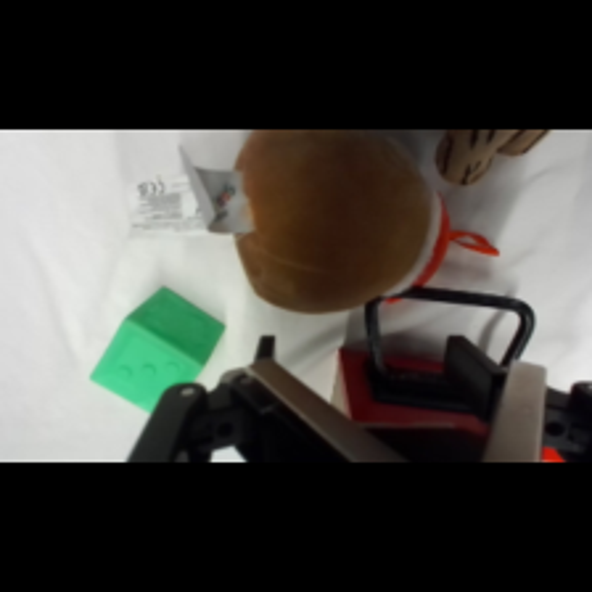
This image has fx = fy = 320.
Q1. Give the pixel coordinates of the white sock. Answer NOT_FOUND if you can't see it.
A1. NOT_FOUND

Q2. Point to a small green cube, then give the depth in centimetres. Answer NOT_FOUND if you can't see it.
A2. 157,344, 19.5 centimeters

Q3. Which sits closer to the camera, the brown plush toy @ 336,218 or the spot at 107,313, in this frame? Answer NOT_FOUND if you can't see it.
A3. The brown plush toy @ 336,218 is closer to the camera.

